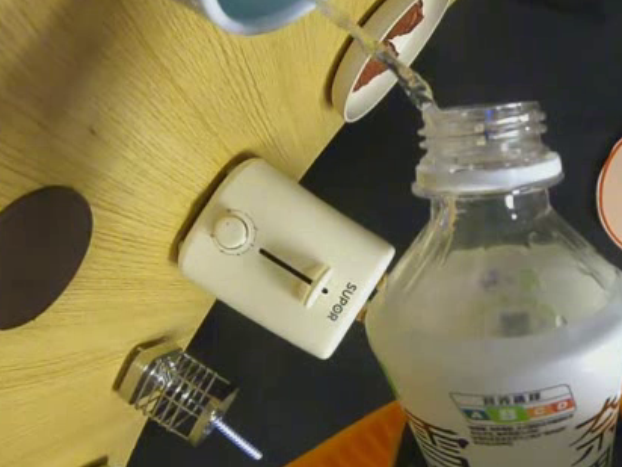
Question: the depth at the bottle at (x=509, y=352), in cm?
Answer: 8.0 cm

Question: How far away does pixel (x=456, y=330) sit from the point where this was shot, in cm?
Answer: 8.6 cm

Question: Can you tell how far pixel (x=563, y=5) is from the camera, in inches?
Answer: 29.8 in

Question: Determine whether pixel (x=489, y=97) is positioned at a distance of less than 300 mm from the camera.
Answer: no

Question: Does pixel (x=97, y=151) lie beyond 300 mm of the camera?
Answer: no

